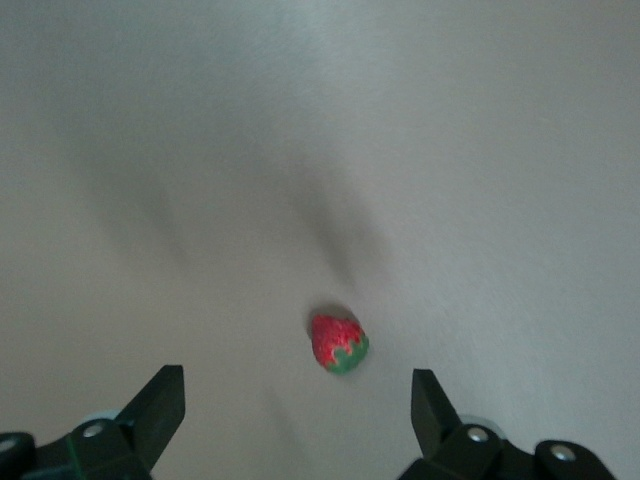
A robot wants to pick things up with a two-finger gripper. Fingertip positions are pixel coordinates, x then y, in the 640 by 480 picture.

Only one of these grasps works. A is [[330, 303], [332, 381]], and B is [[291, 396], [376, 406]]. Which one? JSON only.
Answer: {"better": "A", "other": "misses"}

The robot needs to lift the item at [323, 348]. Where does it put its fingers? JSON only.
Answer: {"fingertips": [[295, 337], [385, 348]]}

